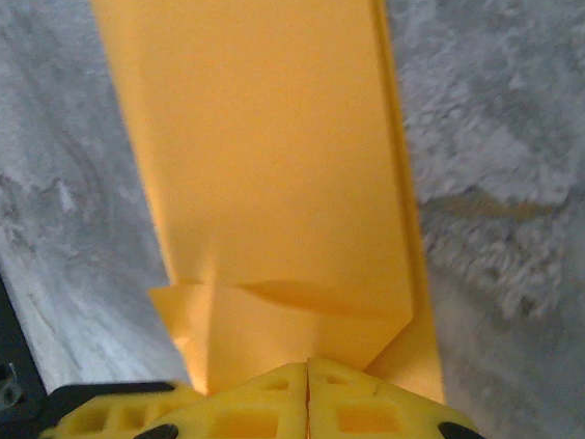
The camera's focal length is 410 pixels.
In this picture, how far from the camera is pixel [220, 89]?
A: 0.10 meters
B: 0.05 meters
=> A
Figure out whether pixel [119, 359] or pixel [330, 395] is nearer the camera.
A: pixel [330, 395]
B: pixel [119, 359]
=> A
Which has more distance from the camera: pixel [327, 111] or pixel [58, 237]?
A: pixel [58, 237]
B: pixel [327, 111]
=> A
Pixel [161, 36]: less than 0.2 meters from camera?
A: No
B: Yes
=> B
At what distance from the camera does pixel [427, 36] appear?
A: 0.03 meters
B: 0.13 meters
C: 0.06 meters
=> C
